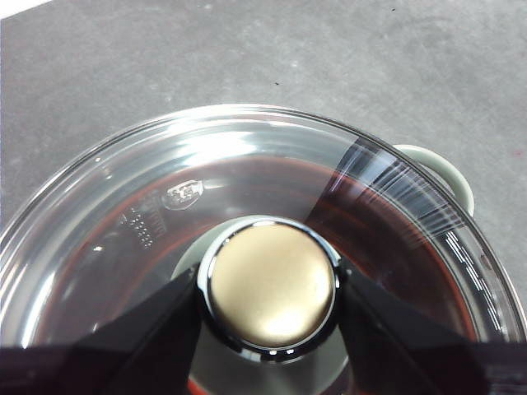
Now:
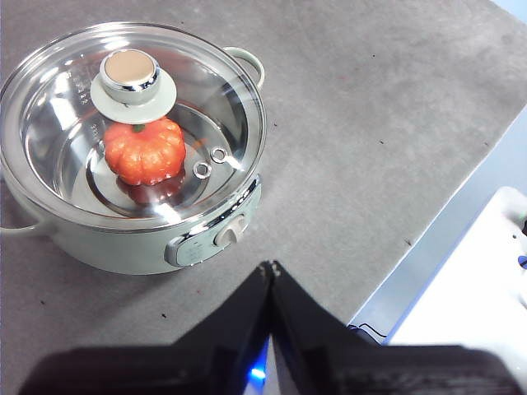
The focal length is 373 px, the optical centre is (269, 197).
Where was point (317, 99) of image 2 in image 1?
[489, 190]
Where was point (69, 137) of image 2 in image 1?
hidden
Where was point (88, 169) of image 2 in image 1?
hidden
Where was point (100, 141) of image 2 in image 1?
hidden
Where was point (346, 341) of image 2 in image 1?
on the gripper
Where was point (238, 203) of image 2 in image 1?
out of view
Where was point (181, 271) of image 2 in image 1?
out of view
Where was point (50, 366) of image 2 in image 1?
on the gripper
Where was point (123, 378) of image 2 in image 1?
on the gripper
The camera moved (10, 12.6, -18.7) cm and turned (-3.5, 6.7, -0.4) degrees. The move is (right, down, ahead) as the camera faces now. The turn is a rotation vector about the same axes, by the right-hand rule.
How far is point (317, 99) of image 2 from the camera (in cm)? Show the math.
Match in image 1: (489, 190)
Lens distortion: small
Corrected for the turn = (489, 190) rotated by (3.5, -6.7, 0.4) degrees = (434, 170)
Parallax in x = 434 - 317 = 117 px
Pixels from centre = 434 - 269 = 165 px
Depth = (focal length · move right - pixels from centre · move ahead) / parallax = (373 · 10 - 165 · (-18.7)) / 117 = (3730 - (-3085.5)) / 117 = 6815.5 / 117 = 58.3 cm
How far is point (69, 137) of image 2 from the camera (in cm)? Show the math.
Match in image 1: hidden, so can't triangulate
Estimated depth ≈ 40.0 cm
